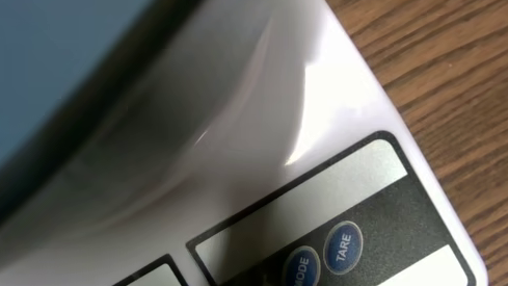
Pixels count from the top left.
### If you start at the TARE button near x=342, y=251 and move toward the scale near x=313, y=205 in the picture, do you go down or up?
Up.

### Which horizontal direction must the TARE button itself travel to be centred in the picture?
Left.

